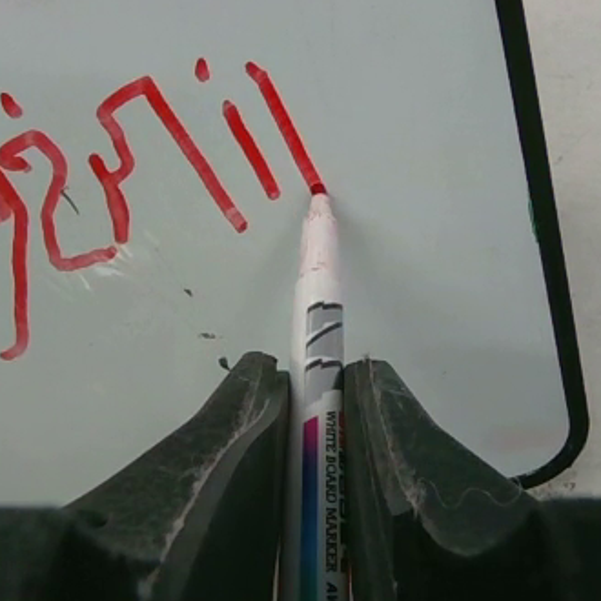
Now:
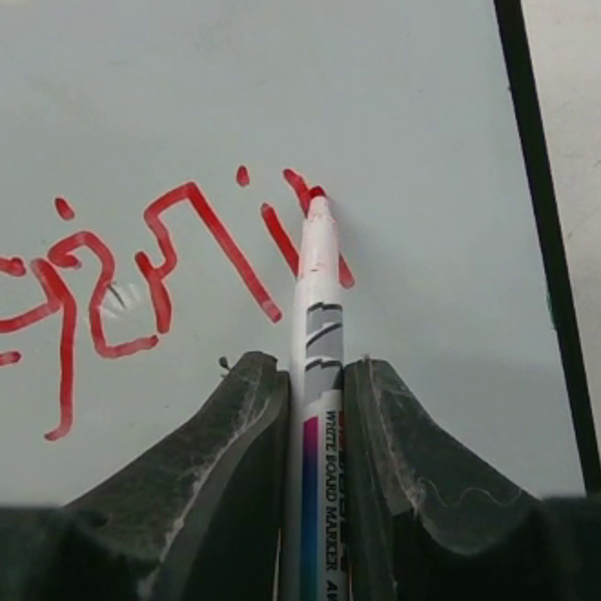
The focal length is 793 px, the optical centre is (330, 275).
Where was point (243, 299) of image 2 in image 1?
[205, 207]
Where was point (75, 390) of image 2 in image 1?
[30, 305]
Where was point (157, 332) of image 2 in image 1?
[115, 242]
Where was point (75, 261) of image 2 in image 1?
[24, 163]
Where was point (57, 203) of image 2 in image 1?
[2, 98]
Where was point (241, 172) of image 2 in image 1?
[200, 65]
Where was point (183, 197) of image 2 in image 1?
[138, 93]
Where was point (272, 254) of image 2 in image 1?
[235, 157]
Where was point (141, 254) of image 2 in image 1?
[95, 156]
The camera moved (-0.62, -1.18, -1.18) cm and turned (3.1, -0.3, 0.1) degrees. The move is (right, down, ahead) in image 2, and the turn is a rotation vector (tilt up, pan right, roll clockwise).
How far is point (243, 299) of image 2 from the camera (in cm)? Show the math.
Match in image 1: (205, 207)
Lens distortion: small
Without the rotation = (205, 207) rotated by (-3.1, 0.3, -0.1) degrees = (210, 250)
Shift in y = 250 - 299 = -49 px
Pixels from centre = 250 - 275 = -25 px
Depth = (focal length * move down - pixels from centre * move ahead) / shift = (793 * (-1.18) - (-25) * (-1.18)) / (-49) = (-935.74 - 29.5) / (-49) = -965.24 / (-49) = 19.7 cm
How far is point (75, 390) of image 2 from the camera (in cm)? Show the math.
Match in image 1: (30, 305)
Lens distortion: small
Without the rotation = (30, 305) rotated by (-3.1, 0.3, -0.1) degrees = (34, 349)
Shift in x = 34 - 75 = -41 px
Pixels from centre = 34 - 330 = -296 px
Depth = (focal length * move right - pixels from centre * move ahead) / shift = (793 * (-0.62) - (-296) * (-1.18)) / (-41) = (-491.66 - 349.28) / (-41) = -840.94 / (-41) = 20.5 cm
